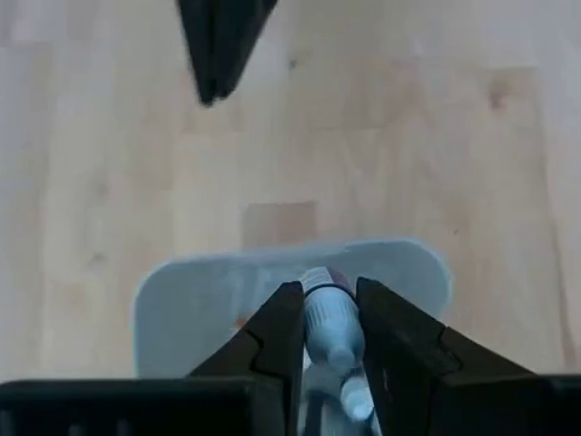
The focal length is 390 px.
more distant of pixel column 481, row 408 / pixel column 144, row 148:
pixel column 144, row 148
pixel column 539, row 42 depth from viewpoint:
0.238 m
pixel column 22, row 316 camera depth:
0.260 m
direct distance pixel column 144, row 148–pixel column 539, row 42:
0.257 m
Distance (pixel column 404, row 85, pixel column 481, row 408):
0.230 m
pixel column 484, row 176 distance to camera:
0.233 m
